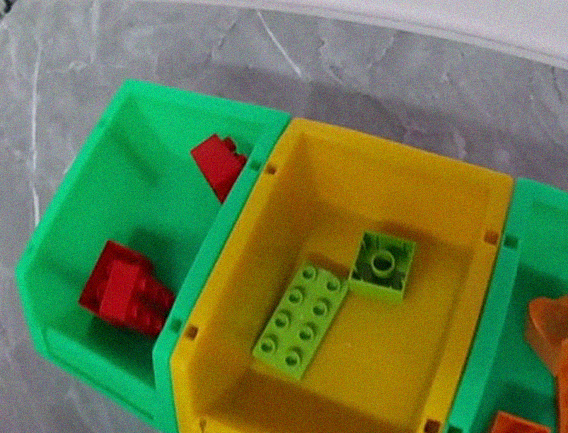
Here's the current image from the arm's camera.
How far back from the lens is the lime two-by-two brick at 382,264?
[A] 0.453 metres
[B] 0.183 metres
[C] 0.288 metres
[C]
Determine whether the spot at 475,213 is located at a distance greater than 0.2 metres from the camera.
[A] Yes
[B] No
[A]
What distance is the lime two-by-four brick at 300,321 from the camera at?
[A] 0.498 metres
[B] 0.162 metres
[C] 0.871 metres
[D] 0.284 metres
[D]
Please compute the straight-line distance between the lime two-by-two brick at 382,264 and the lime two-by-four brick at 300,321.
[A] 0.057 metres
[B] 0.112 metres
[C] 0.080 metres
[A]
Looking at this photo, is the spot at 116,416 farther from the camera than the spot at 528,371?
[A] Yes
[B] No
[A]
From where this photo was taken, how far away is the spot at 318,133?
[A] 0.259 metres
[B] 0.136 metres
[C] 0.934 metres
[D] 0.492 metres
[A]
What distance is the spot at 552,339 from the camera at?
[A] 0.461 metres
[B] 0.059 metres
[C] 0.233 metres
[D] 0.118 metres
[C]
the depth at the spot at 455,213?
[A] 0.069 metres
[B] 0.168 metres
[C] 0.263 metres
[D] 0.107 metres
[C]
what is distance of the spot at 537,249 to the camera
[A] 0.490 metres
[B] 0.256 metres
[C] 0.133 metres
[B]
